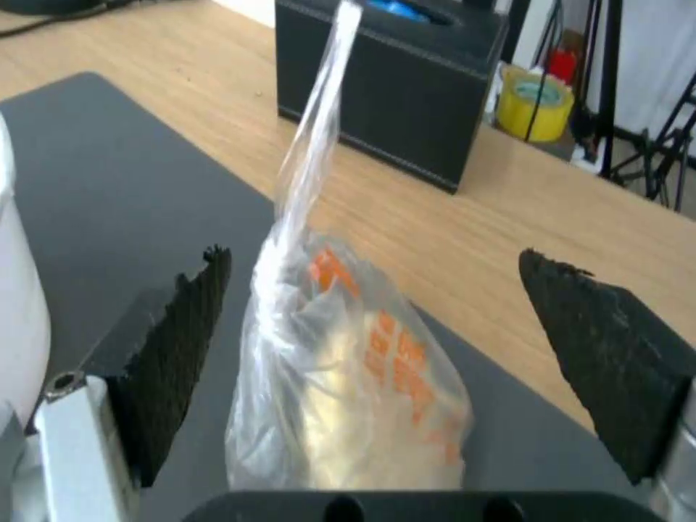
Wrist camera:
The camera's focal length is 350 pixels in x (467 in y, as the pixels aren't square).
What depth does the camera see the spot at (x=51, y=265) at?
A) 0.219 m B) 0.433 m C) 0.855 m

A

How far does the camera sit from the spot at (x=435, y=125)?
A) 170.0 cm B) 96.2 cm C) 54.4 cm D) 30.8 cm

D

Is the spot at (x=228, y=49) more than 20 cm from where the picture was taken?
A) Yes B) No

A

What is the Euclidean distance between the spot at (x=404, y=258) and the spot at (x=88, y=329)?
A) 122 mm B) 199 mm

B

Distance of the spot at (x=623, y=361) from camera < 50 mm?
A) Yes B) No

B

